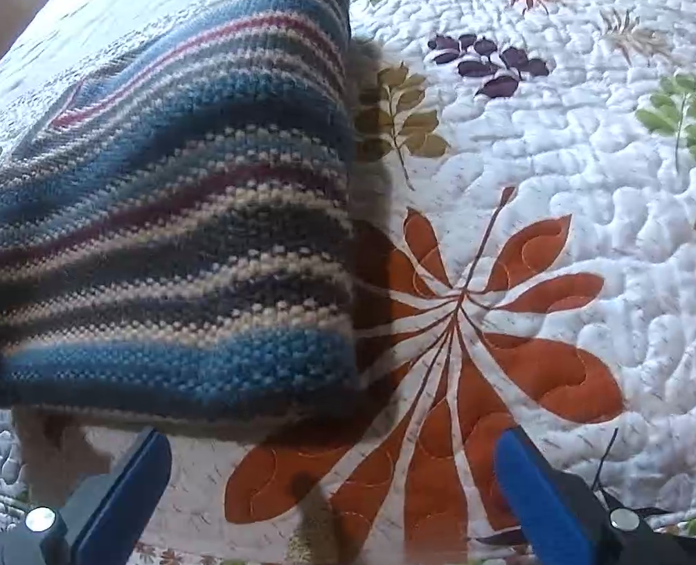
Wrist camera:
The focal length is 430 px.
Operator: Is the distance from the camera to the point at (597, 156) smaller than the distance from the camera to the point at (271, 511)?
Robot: Nope
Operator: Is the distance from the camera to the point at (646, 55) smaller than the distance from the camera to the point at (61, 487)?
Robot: Nope
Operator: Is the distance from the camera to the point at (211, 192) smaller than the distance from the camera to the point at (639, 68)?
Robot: Yep
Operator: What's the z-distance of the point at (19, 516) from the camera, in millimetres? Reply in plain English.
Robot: 187 millimetres, roughly.
